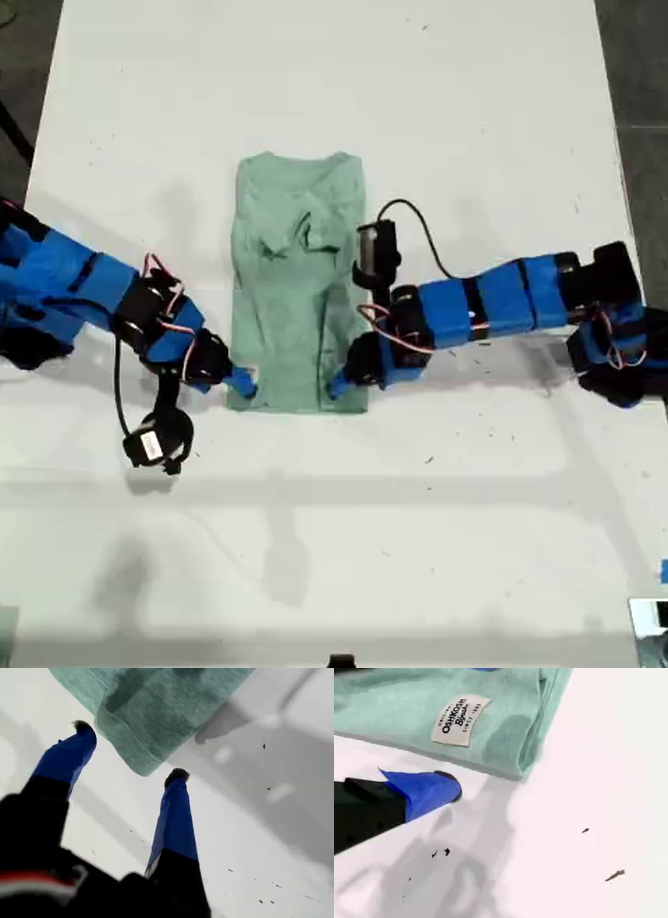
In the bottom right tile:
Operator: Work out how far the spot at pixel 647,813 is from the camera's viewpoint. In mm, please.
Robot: 125 millimetres
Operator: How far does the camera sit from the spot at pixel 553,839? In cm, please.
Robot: 13.6 centimetres
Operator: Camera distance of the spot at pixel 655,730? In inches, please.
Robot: 5.2 inches
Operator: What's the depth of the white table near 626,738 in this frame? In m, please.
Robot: 0.135 metres
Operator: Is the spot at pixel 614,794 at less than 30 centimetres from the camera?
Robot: yes
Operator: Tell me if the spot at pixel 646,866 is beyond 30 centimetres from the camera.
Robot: no
